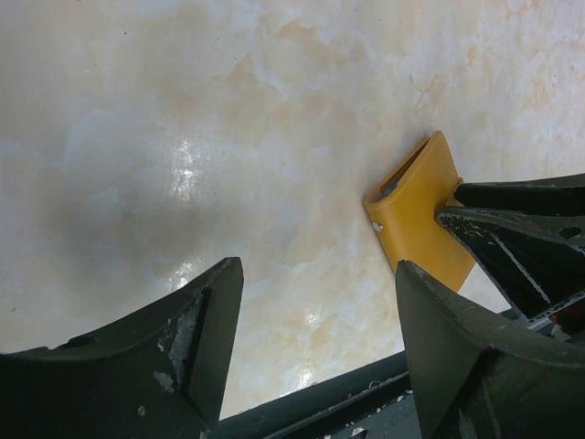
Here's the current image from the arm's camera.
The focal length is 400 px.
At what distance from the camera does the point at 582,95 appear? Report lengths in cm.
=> 41.6 cm
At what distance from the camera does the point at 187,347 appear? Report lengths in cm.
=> 9.2 cm
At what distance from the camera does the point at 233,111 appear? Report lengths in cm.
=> 16.2 cm
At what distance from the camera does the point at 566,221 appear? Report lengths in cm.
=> 17.6 cm
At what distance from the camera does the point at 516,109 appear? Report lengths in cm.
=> 32.1 cm
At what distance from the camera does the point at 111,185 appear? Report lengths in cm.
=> 13.9 cm
